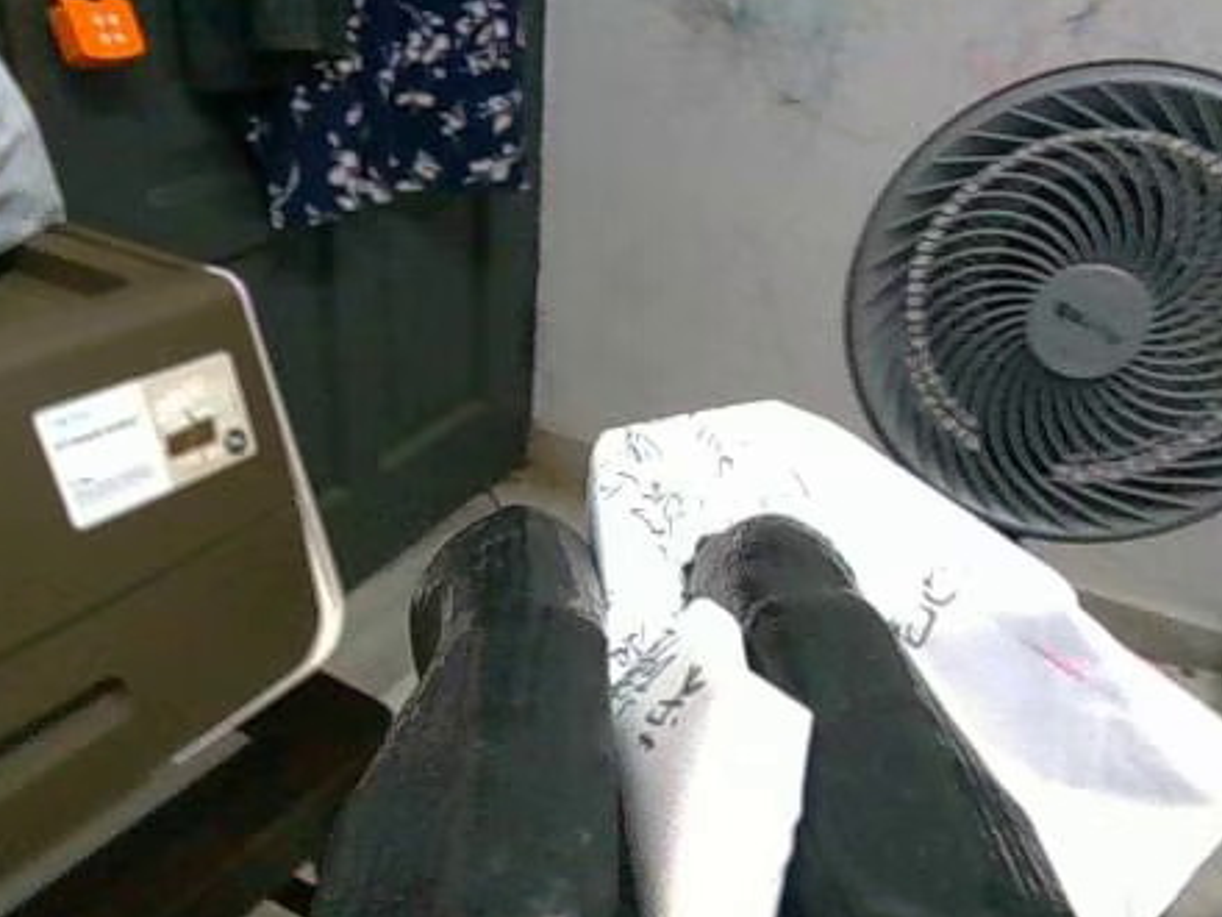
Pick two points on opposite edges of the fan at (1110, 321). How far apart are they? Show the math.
Physical size ≈ 26.8 cm
Edges: (1110, 62), (1110, 537)
Size in the image = 537 − 62 = 475 px
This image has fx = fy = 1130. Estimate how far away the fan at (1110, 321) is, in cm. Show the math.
Distance from the camera = focal length × physical size / size in the image = 1130 × 26.8 / 475 = 63.8 cm
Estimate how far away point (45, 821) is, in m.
0.475
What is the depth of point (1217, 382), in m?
0.633
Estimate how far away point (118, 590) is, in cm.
49.3
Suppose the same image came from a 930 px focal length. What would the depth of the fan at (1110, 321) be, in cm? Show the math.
Distance from the camera = focal length × physical size / size in the image = 930 × 26.8 / 475 = 52.5 cm
